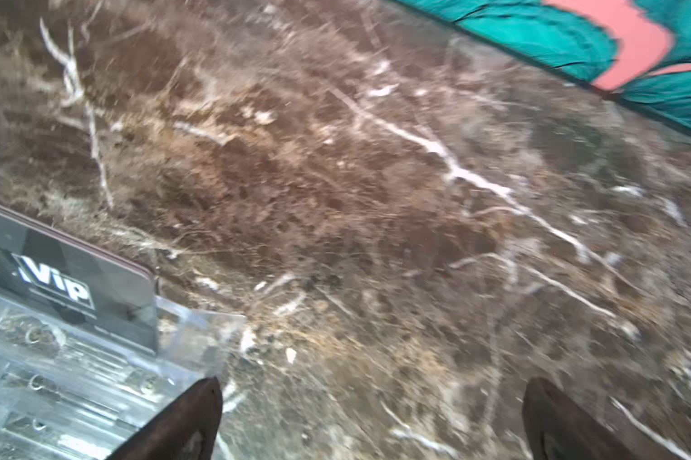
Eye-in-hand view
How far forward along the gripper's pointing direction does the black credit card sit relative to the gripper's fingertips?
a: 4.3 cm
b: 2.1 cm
a

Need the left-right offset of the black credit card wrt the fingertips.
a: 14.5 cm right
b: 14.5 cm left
b

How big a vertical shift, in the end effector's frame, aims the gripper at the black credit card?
1.6 cm up

